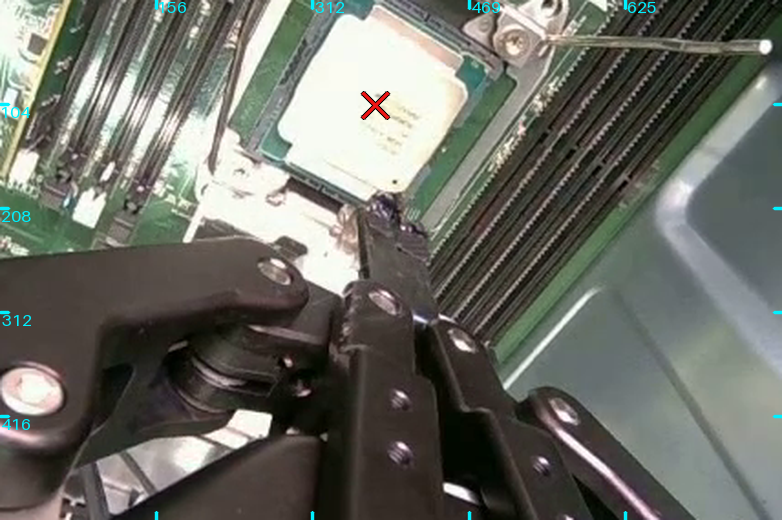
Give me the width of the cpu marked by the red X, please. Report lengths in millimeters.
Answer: Approximately 42 mm
